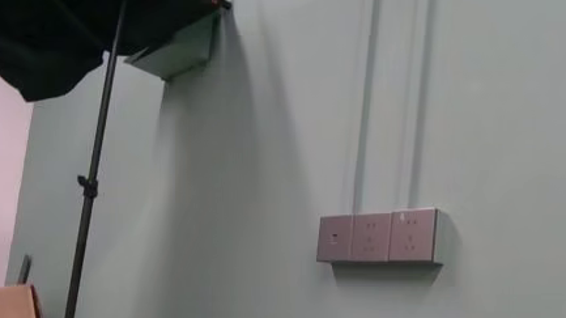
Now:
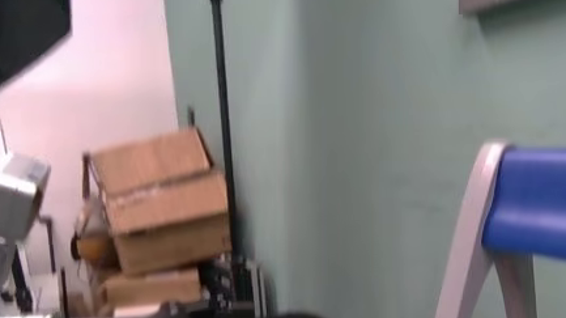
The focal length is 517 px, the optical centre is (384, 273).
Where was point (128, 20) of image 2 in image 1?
out of view
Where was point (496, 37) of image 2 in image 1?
[346, 284]
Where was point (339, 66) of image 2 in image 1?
[202, 265]
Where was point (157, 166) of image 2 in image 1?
out of view
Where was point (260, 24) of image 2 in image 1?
[130, 204]
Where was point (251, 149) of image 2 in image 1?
[91, 317]
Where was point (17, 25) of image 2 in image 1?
out of view
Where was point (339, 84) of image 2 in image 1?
[199, 281]
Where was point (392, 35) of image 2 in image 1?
[257, 255]
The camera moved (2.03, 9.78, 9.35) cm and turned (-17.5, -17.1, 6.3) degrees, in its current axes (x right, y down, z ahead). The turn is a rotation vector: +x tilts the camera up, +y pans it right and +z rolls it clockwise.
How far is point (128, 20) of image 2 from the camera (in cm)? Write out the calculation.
Same point in image 1: out of view, so can't triangulate
Depth ≈ 229.5 cm
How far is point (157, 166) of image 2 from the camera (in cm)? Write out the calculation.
Same point in image 1: out of view, so can't triangulate
Depth ≈ 169.9 cm
